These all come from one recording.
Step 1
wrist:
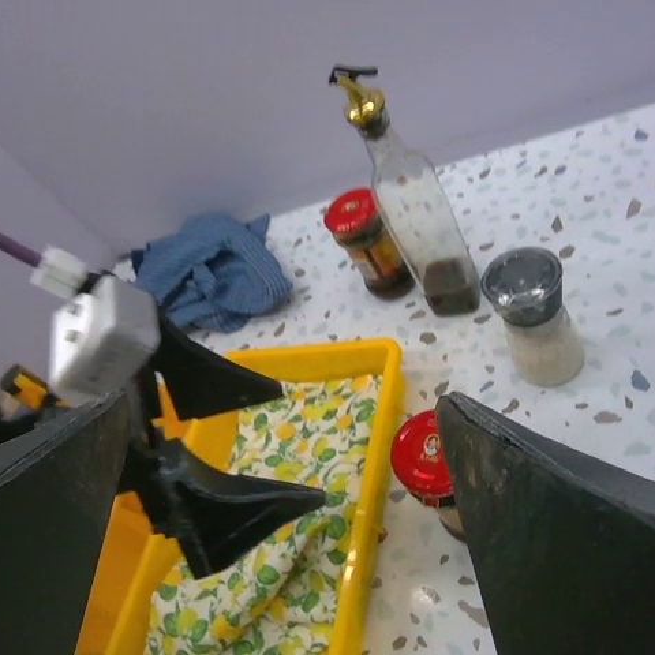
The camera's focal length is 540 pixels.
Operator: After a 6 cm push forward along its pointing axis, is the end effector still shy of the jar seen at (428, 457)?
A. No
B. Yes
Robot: B.
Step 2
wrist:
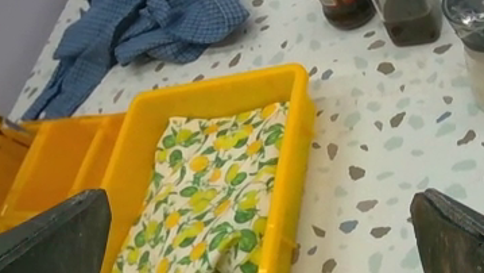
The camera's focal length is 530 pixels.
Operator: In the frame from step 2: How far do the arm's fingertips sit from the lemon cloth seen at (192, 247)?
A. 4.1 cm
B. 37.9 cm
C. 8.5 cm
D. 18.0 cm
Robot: B.
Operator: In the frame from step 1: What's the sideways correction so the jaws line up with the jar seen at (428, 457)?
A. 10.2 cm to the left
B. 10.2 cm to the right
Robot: B.
